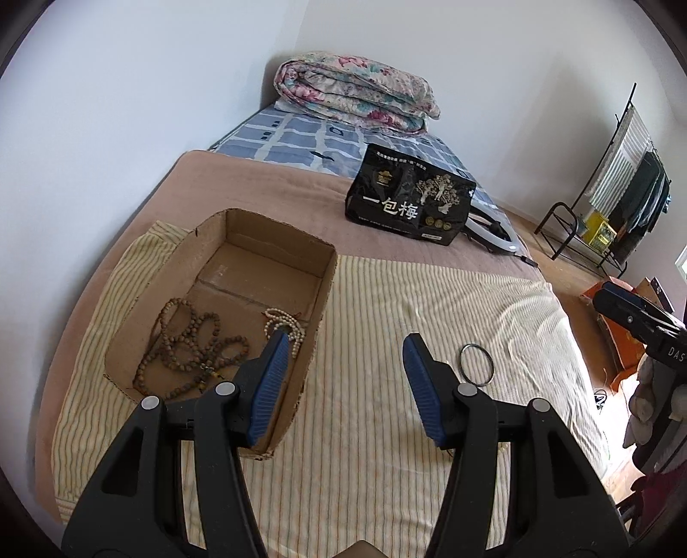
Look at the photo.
Distance of the folded floral quilt seen at (357,90) relative to the black snack bag seen at (408,198)? Report lengths in cm. A rough figure will do. ~78 centimeters
What's the camera depth reading for the black snack bag seen at (408,198)? Report lengths in cm. A rough figure will do. ~47 centimeters
How far from the camera would you say the folded floral quilt seen at (357,90) is? Report lengths in cm. A rough figure will do. ~93 centimeters
Which is at a greater distance from the camera, the spot at pixel (520,248) or the spot at pixel (227,401)? the spot at pixel (520,248)
Given the spot at pixel (364,495) and the spot at pixel (549,237), return the one farther from the camera. the spot at pixel (549,237)
Using depth, how far is the spot at pixel (269,491) from the spot at pixel (520,248)? Report lengths in cm. A rough figure will do. ~81 centimeters
Tell me whether the spot at pixel (321,339) is closer to the camera than the spot at pixel (269,491). Yes or no? no
I'd like the distance from the camera to the spot at pixel (165,118). Report lengths in cm. A rough figure will do. ~35 centimeters
